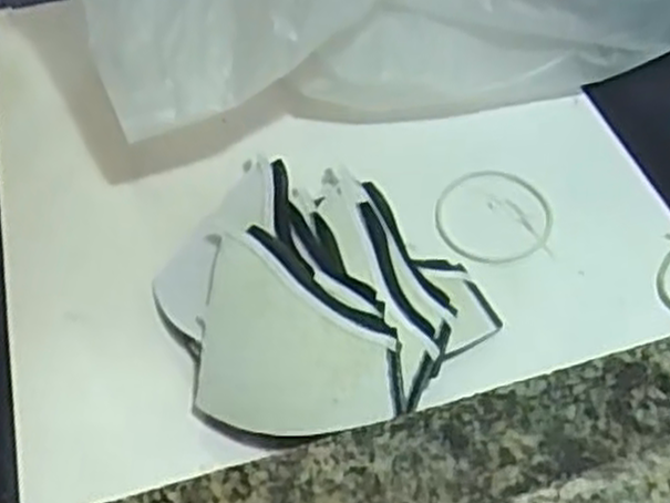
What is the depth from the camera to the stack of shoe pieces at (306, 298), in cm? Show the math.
Edges: (206, 217), (411, 412)
Actual span across the view ≈ 10.4 cm
Span in pixels = √((411 − 206)² + (412 − 217)²) = 283 px
Focal length ≈ 870 px
Distance from the camera = focal length × actual span / span in pixels = 870 × 10.4 / 283 = 32.0 cm
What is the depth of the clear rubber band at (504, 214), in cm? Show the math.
Edges: (433, 217), (553, 217)
Actual span across the view ≈ 4.9 cm
Span in pixels = 553 − 433 = 120 px
Distance from the camera = focal length × actual span / span in pixels = 870 × 4.9 / 120 = 35.5 cm
